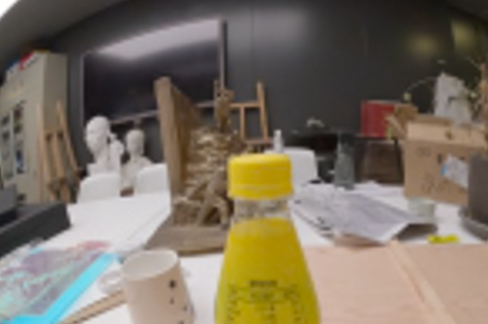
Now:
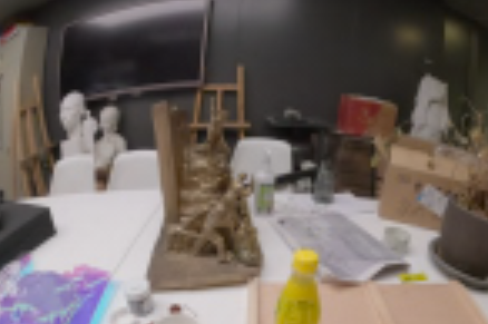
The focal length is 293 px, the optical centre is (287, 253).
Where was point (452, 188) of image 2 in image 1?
[474, 153]
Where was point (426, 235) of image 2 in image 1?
[455, 207]
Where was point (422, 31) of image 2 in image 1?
[432, 34]
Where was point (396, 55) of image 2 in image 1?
[409, 59]
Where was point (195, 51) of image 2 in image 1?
[214, 72]
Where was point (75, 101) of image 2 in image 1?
[99, 125]
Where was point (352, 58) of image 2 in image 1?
[368, 66]
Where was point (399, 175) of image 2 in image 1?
[418, 149]
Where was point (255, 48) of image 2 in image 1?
[272, 65]
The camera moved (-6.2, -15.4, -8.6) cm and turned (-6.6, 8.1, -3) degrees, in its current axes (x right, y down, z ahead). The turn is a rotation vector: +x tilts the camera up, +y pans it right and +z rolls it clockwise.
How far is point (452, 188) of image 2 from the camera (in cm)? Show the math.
Same point in image 1: (474, 153)
Lens distortion: too large to triangulate
Estimated depth ~ 92.2 cm
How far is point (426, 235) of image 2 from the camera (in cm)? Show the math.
Same point in image 1: (455, 207)
Lens distortion: too large to triangulate
Estimated depth ~ 98.8 cm
